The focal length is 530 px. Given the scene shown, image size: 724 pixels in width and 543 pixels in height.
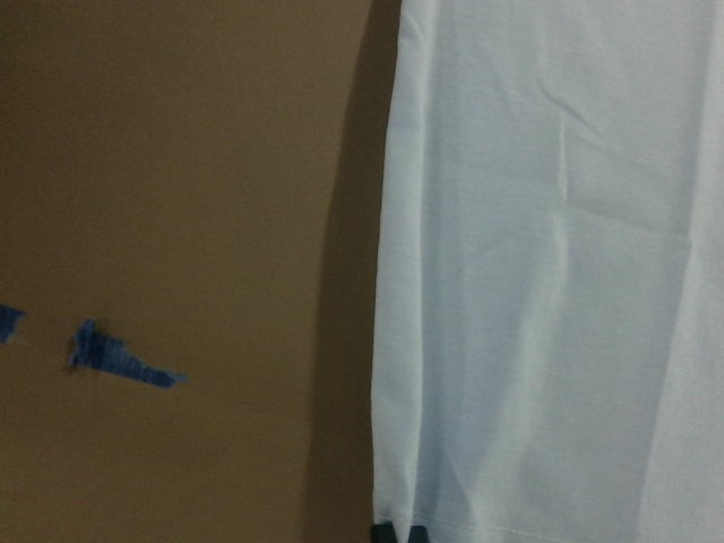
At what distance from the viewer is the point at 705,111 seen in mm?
219

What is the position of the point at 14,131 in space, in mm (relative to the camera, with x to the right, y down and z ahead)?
(-104, -43, 156)

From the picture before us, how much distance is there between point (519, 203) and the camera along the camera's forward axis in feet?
0.639

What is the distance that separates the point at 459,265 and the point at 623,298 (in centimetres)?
6.8

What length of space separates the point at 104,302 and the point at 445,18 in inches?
6.06

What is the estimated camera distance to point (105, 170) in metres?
0.162

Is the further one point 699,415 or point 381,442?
point 699,415

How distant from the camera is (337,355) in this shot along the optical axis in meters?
0.173

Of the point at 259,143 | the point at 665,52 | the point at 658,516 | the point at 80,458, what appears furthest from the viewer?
the point at 665,52

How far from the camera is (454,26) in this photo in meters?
0.195

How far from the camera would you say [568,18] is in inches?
8.16

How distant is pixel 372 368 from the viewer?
0.175 meters

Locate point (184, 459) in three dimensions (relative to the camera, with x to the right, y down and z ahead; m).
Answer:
(-0.054, 0.056, 0.159)

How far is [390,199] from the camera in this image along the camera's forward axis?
183mm

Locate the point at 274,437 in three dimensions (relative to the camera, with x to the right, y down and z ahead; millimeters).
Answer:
(-28, 51, 166)

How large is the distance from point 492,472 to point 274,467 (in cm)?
7.5

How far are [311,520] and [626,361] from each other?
0.128 metres

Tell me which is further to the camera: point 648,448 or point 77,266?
point 648,448

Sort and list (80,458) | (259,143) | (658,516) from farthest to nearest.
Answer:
(658,516) → (259,143) → (80,458)

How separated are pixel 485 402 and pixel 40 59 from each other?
18.1 cm

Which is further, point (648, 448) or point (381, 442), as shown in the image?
point (648, 448)

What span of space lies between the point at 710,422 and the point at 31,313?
24.3cm

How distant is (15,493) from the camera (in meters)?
0.148
